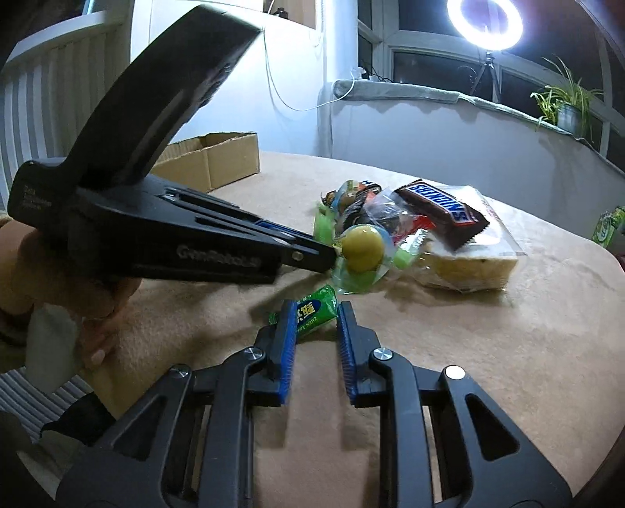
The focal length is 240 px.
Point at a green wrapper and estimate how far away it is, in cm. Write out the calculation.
Pixel: (315, 309)
Opposite edges: (307, 295), (322, 324)
Span in the image = √((322 - 307)² + (324 - 295)²) = 33 px
Actual span ≈ 1.8 cm
Distance from the camera = focal length × actual span / span in the image = 240 × 1.8 / 33 = 13.1 cm
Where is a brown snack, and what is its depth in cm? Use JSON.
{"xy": [459, 223], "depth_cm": 13.8}
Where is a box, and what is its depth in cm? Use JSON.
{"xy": [207, 163], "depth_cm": 27.6}
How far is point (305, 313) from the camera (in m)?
0.126
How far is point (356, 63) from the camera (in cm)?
83.6
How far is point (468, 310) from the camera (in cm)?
13.0
